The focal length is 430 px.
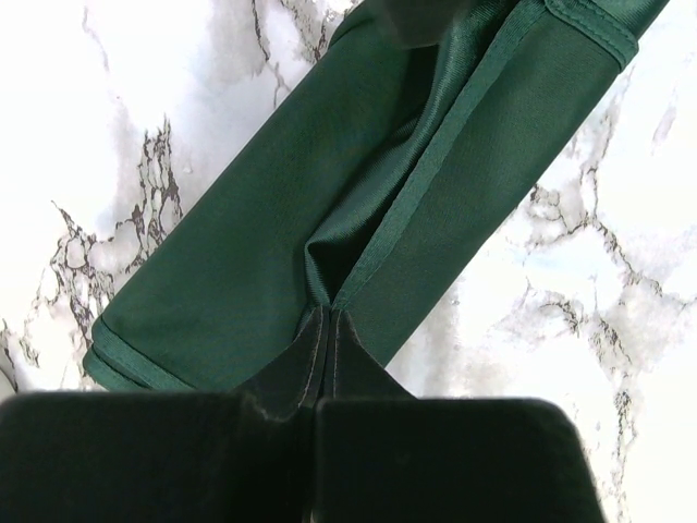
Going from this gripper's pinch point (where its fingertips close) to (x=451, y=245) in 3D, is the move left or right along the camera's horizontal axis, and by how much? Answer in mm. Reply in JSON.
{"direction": "right", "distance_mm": 42}

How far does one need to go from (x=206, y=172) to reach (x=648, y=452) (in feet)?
0.753

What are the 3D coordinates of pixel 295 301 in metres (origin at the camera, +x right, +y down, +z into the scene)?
(-0.022, 0.014, 0.169)

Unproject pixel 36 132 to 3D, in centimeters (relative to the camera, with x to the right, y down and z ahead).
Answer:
(-12.5, -5.3, 16.7)

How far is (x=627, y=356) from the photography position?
0.601 ft

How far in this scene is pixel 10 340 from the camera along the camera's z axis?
184 mm

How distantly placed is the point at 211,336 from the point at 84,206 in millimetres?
75

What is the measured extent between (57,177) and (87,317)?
5.9cm

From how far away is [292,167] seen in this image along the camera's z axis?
6.20 inches

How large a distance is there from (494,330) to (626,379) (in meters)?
0.064

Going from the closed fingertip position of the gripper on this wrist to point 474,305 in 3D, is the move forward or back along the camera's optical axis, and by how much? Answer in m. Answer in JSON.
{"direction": "forward", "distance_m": 0.030}

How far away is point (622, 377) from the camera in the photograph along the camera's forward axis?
0.607 ft

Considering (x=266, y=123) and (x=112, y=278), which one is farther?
(x=112, y=278)

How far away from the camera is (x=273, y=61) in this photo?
0.529 feet

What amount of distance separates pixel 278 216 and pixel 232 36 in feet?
0.230

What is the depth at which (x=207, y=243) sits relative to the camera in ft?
0.534

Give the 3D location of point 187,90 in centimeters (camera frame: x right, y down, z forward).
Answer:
(-6.3, -6.8, 16.4)

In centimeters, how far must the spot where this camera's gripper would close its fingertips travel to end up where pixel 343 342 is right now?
3.9

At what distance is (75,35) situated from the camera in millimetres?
160

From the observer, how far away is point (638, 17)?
13.8 cm

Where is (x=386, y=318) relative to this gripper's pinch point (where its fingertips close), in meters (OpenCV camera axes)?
(0.019, 0.001, 0.009)

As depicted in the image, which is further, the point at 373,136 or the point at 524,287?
the point at 524,287

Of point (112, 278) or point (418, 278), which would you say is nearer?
point (418, 278)

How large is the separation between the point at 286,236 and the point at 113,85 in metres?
0.089

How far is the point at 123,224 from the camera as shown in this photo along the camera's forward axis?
0.570 feet
